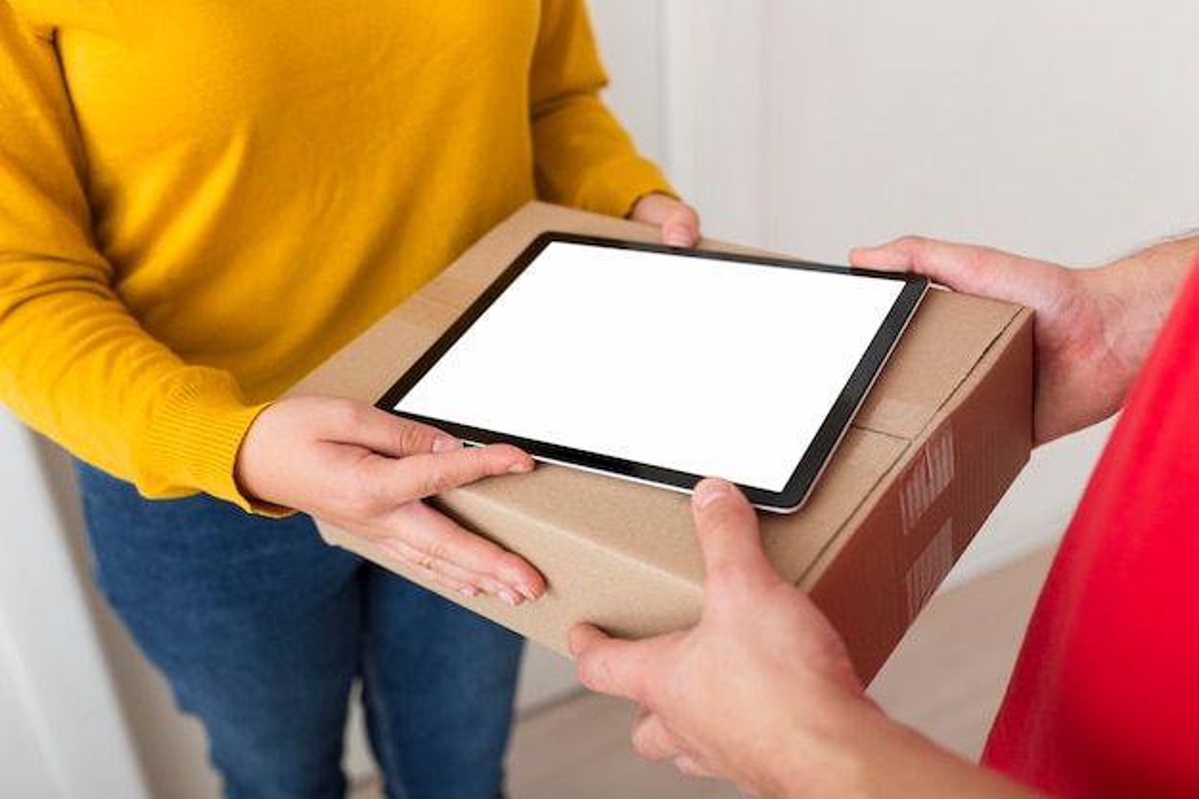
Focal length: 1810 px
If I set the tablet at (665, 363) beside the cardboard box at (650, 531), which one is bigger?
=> the cardboard box
